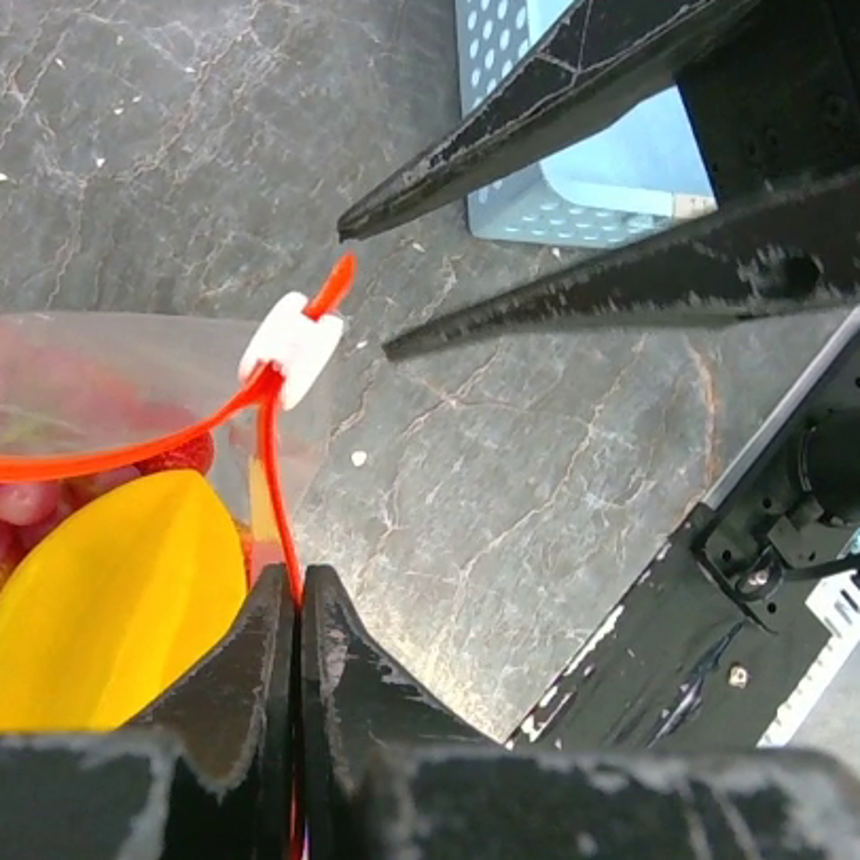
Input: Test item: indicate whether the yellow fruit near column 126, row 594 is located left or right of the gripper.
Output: left
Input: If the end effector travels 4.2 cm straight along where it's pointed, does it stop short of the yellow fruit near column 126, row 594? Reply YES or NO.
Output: NO
